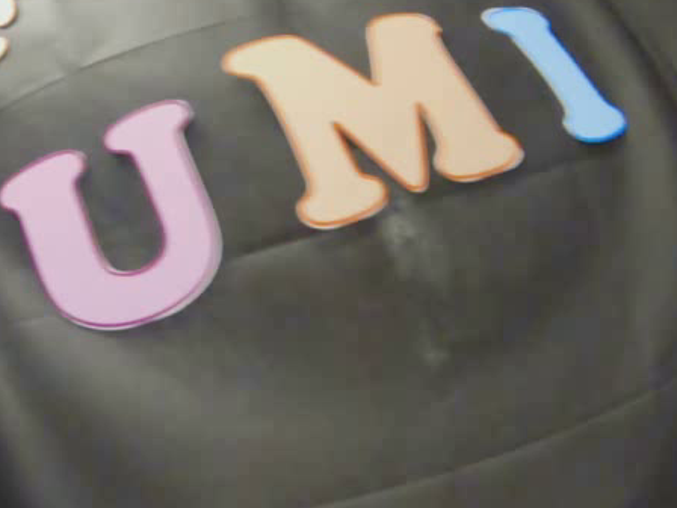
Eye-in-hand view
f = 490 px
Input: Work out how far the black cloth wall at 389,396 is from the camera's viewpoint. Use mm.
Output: The depth is 585 millimeters.
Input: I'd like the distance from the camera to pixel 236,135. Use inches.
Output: It's about 25.5 inches away.
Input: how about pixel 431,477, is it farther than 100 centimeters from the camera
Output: No
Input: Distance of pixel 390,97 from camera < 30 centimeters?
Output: No
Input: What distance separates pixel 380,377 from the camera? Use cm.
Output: Somewhere near 59.1 centimeters.
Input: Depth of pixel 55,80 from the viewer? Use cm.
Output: Somewhere near 65.8 centimeters.
